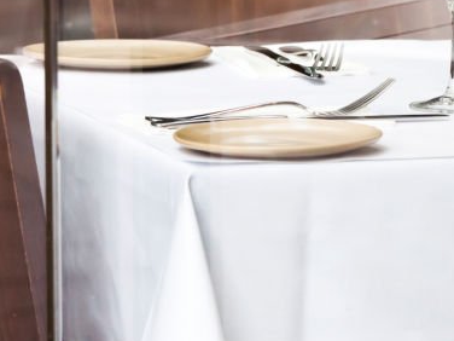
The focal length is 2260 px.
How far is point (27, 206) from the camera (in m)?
2.00
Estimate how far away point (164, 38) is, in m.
1.93
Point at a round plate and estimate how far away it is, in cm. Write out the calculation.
Position in the image: (278, 138)
Endpoints: (174, 138), (382, 133)
Size in pixels = √((382 − 174)² + (138 − 133)²) = 208 px
Real size ≈ 17.0 cm
Distance = focal length × real size ÷ size in pixels = 2260 × 17.0 ÷ 208 = 184.7 cm
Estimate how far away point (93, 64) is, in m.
1.95
